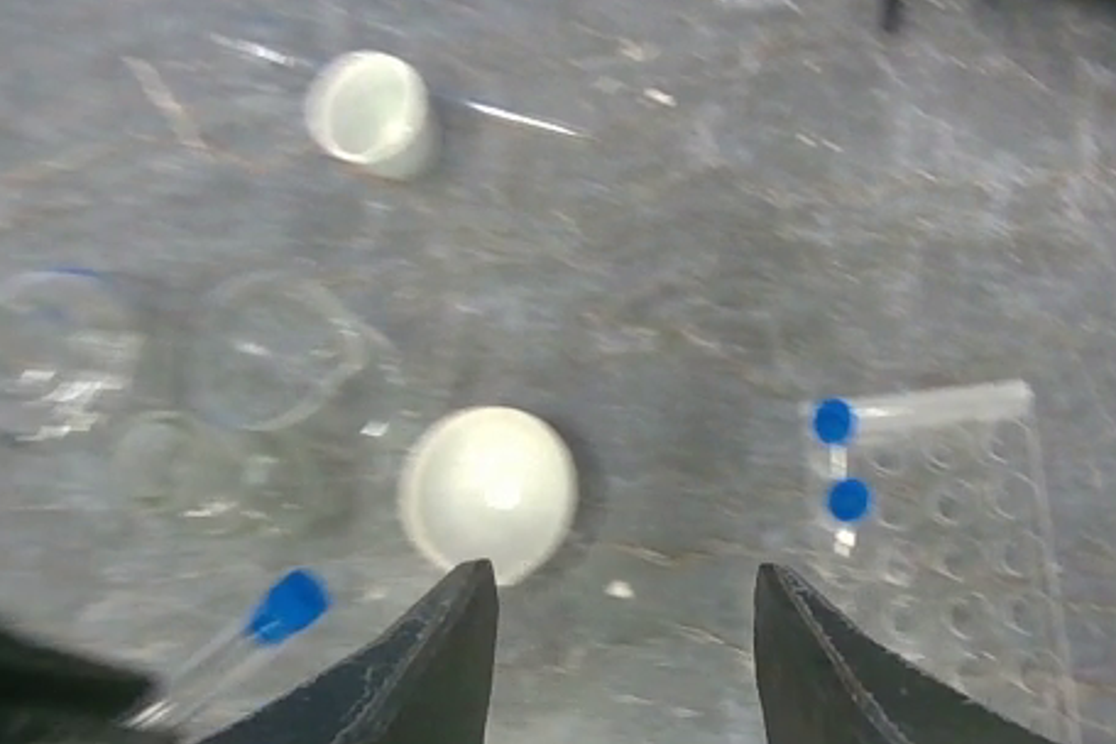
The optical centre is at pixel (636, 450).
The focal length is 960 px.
(1) Estimate where the small white cup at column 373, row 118 is relative to the camera in 3D, returning x, y, z in millimeters with axes x right, y down, z forward.
Solution: [-108, -136, 392]
